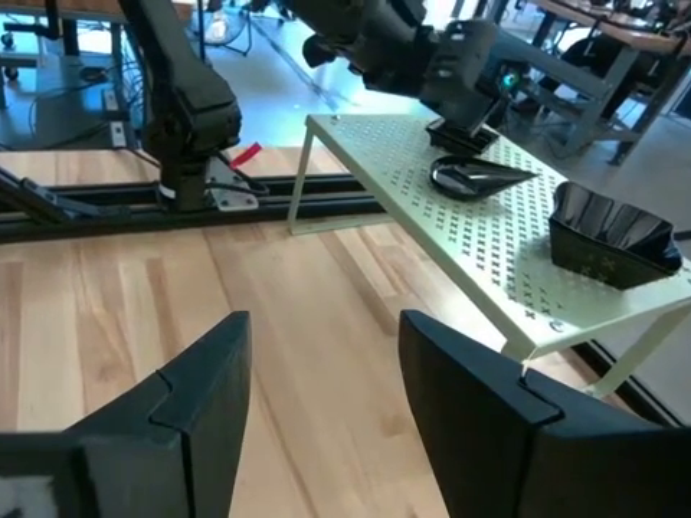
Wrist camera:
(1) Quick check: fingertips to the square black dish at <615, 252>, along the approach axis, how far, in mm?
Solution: about 202 millimetres
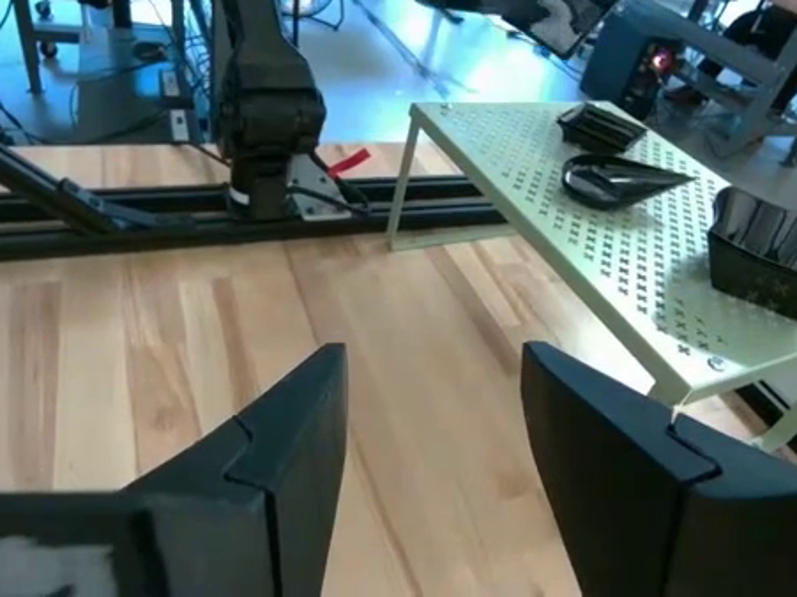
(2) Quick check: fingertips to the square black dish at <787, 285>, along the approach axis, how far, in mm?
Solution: about 206 millimetres
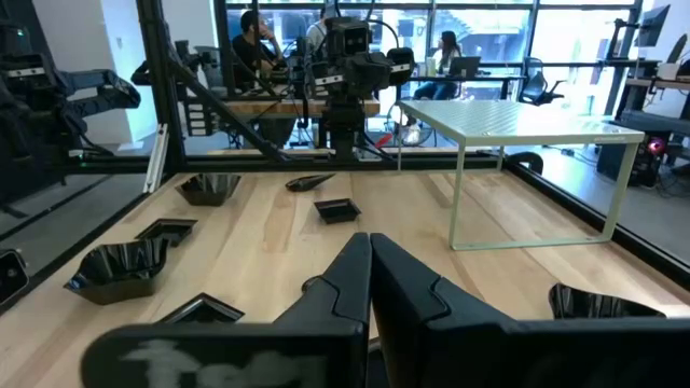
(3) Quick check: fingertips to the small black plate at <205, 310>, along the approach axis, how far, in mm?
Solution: about 188 millimetres
